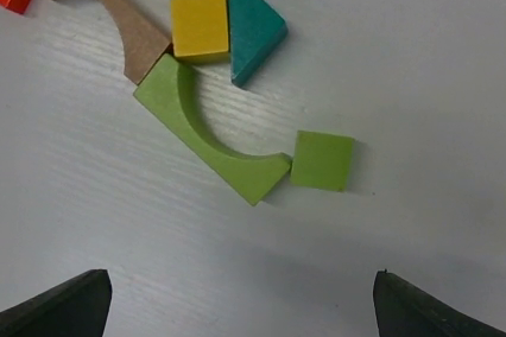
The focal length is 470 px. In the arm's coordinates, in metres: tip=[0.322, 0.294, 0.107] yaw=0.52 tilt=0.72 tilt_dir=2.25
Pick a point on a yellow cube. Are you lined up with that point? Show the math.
Yellow cube: pixel (197, 16)
Going straight down, the gripper lands at: (271, 232)
Gap right in the image: about -0.028 m
Gap up in the image: about 0.098 m
Image right, in the arm's axes = (cos(yaw), sin(yaw)) = (cos(0.52), sin(0.52)) = (0.868, 0.497)
Image up, in the arm's axes = (-sin(yaw), cos(yaw)) = (-0.497, 0.868)
Move = gap right * image right + gap up * image up = -0.028 * (0.868, 0.497) + 0.098 * (-0.497, 0.868) = (-0.073, 0.071) m
Goal = tip + move = (0.322, 0.294) + (-0.073, 0.071) = (0.249, 0.365) m
Distance to move = sqrt((-0.073)^2 + 0.071^2) = 0.102 m
Lined up (within 0.02 m)? 0.102 >= 0.02, so no
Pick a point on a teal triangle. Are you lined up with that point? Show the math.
Teal triangle: pixel (255, 25)
Going straight down, the gripper lands at: (271, 232)
Gap right in the image: about -0.004 m
Gap up in the image: about 0.093 m
Image right, in the arm's axes = (cos(yaw), sin(yaw)) = (cos(0.52), sin(0.52)) = (0.868, 0.497)
Image up, in the arm's axes = (-sin(yaw), cos(yaw)) = (-0.497, 0.868)
Move = gap right * image right + gap up * image up = -0.004 * (0.868, 0.497) + 0.093 * (-0.497, 0.868) = (-0.050, 0.079) m
Goal = tip + move = (0.322, 0.294) + (-0.050, 0.079) = (0.272, 0.373) m
Distance to move = sqrt((-0.050)^2 + 0.079^2) = 0.093 m
Lined up (within 0.02 m)? 0.093 >= 0.02, so no
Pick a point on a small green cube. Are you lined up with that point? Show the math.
Small green cube: pixel (322, 161)
Going straight down, the gripper lands at: (271, 232)
Gap right in the image: about 0.025 m
Gap up in the image: about 0.036 m
Image right, in the arm's axes = (cos(yaw), sin(yaw)) = (cos(0.52), sin(0.52)) = (0.868, 0.497)
Image up, in the arm's axes = (-sin(yaw), cos(yaw)) = (-0.497, 0.868)
Move = gap right * image right + gap up * image up = 0.025 * (0.868, 0.497) + 0.036 * (-0.497, 0.868) = (0.004, 0.044) m
Goal = tip + move = (0.322, 0.294) + (0.004, 0.044) = (0.326, 0.338) m
Distance to move = sqrt(0.004^2 + 0.044^2) = 0.044 m
Lined up (within 0.02 m)? 0.044 >= 0.02, so no
